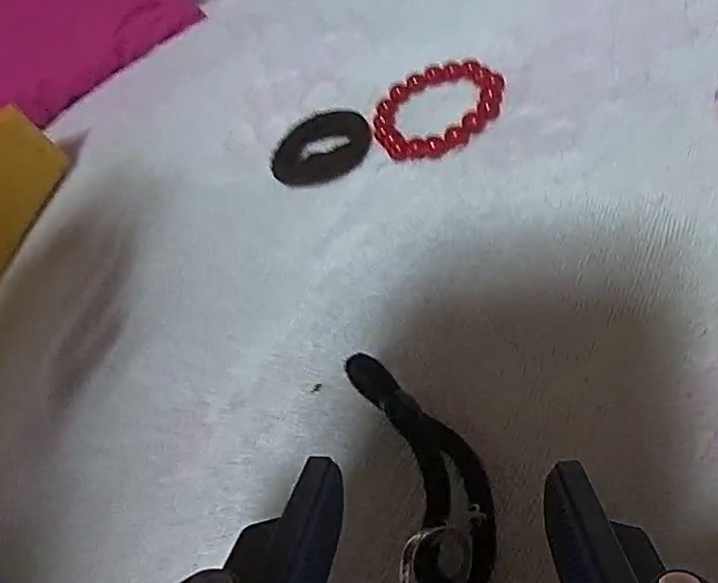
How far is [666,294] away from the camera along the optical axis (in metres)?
0.148

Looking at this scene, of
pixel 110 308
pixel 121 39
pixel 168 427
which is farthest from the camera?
pixel 121 39

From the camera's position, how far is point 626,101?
0.656ft

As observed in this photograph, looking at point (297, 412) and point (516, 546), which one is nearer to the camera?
point (516, 546)

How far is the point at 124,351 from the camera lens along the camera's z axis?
235mm

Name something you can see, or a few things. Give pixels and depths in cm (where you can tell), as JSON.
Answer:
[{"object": "flat black ring", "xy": [289, 158]}, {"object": "black cord bracelet", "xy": [417, 425]}, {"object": "red bead bracelet", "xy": [487, 111]}, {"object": "white cloth", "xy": [717, 362], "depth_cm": 13.0}]

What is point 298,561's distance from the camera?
8.6 cm

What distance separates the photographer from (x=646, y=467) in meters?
0.124

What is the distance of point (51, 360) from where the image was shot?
258 millimetres

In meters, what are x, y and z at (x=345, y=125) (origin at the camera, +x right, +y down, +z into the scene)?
(-0.007, -0.076, 0.267)

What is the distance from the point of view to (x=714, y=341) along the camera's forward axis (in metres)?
0.133

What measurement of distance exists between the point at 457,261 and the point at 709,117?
4.19 inches

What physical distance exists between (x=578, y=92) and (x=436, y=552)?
17.8 cm

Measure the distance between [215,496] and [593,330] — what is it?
12.2 centimetres

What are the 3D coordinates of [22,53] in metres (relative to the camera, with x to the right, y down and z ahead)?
(-0.333, -0.230, 0.479)

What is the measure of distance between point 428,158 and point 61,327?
0.635 feet

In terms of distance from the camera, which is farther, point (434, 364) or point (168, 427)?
point (168, 427)

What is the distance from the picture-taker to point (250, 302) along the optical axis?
221 millimetres
